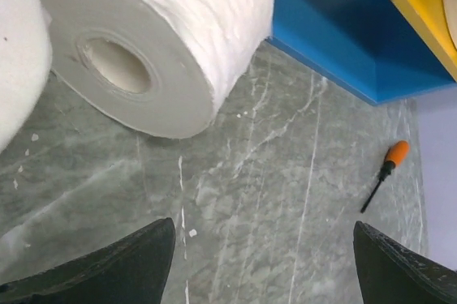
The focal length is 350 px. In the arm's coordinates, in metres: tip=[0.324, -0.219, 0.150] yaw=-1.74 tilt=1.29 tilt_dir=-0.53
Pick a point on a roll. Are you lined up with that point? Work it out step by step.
Roll: pixel (154, 47)
Spot straight below the gripper: (109, 240)
Gap right in the image ≈ -0.033 m (measured parallel to the ground, though from here the point appears right of the landing spot)
Gap up in the image ≈ 0.088 m
Image right, in the arm's axes = (cos(yaw), sin(yaw)) = (cos(-1.74), sin(-1.74)) = (-0.168, -0.986)
Image up, in the arm's axes = (-sin(yaw), cos(yaw)) = (0.986, -0.168)
Move = gap right × image right + gap up × image up = -0.033 × (-0.168, -0.986) + 0.088 × (0.986, -0.168) = (0.092, 0.018) m
Target = tip + move = (0.324, -0.219) + (0.092, 0.018) = (0.416, -0.201) m
Length of the move = √(0.092² + 0.018²) = 0.094 m
Lined up (within 0.02 m)? 0.094 ≥ 0.02, so no
